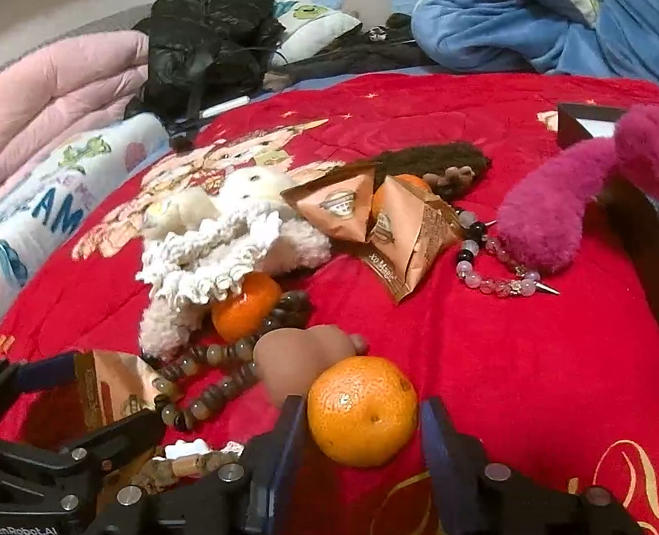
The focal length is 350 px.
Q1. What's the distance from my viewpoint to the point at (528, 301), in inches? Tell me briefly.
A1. The camera is separated from the point at (528, 301) by 5.6 inches.

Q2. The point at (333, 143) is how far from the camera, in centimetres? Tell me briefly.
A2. The point at (333, 143) lies at roughly 37.8 centimetres from the camera.

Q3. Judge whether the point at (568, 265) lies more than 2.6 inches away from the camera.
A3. yes

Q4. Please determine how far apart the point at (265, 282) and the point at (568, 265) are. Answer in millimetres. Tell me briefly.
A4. As the crow flies, the point at (265, 282) to the point at (568, 265) is 153 millimetres.

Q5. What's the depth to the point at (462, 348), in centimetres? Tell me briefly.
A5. The point at (462, 348) is at a depth of 13.5 centimetres.

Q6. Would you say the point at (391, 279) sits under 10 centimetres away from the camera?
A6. no

